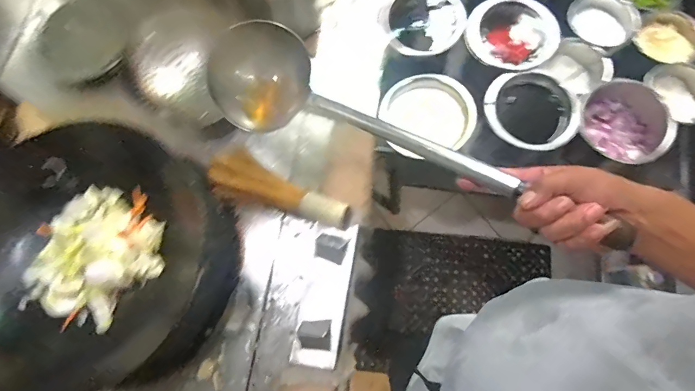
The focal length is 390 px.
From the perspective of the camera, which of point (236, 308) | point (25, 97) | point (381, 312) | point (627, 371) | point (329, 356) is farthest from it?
point (381, 312)

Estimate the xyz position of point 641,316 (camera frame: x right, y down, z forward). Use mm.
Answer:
(223, 92, 288)

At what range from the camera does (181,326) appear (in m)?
0.77

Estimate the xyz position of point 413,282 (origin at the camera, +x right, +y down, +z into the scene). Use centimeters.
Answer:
(23.2, 30.3, 137.4)

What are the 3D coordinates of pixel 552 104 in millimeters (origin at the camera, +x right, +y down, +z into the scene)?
(375, -166, 698)

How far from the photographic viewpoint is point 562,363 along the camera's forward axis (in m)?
0.30

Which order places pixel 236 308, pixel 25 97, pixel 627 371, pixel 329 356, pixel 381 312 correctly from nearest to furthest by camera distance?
1. pixel 627 371
2. pixel 329 356
3. pixel 236 308
4. pixel 25 97
5. pixel 381 312

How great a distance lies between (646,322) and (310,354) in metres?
0.53

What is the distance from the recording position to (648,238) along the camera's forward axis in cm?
35.5

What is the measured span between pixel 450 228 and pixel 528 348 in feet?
3.67

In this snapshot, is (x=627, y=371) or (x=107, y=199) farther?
(x=107, y=199)

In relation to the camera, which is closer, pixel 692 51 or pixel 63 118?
pixel 692 51

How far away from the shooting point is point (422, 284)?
1.37 meters

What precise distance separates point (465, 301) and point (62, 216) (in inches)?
45.43

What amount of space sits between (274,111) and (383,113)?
0.26 metres

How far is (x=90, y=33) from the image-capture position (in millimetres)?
904

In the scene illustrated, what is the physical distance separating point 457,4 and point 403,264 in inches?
34.96

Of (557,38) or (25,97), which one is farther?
(25,97)

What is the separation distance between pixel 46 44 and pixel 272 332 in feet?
2.51

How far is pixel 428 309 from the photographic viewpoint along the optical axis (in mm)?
1355

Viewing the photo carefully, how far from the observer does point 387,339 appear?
134.4 cm

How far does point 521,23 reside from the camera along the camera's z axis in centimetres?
72.4

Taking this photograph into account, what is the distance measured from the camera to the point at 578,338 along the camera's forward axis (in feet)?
1.00
